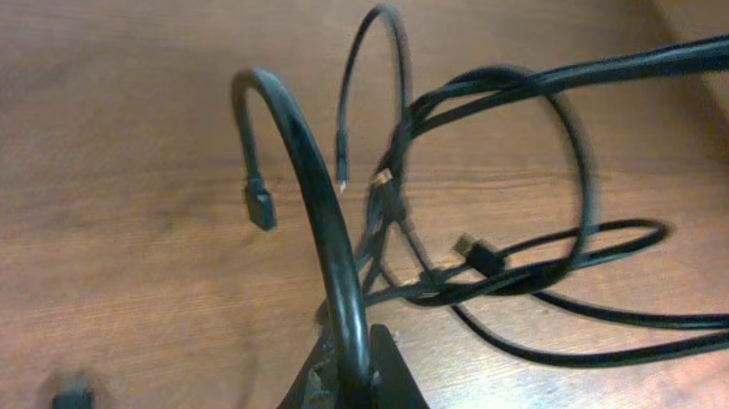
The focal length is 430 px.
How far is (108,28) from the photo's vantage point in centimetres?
37.3

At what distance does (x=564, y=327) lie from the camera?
0.422 meters

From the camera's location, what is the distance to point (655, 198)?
1.838 feet

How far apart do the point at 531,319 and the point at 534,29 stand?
0.436m

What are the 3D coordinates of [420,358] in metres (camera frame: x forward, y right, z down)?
(0.356, 0.047, 0.129)

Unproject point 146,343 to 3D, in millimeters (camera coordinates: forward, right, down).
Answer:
(290, -149, 95)

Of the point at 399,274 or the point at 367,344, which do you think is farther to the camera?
the point at 399,274

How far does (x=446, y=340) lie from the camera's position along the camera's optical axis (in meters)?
0.371

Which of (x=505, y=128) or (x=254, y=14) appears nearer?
(x=254, y=14)

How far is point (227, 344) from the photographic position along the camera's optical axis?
0.308m

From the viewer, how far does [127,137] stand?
1.116ft

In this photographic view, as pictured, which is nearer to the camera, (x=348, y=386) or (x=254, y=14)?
(x=348, y=386)

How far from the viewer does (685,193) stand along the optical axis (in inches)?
23.25

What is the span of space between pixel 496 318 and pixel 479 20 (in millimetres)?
408

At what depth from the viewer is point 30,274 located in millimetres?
281

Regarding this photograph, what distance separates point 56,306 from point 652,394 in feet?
1.752

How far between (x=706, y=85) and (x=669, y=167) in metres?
0.283

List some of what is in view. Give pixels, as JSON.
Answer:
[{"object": "small plug", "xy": [260, 206]}]
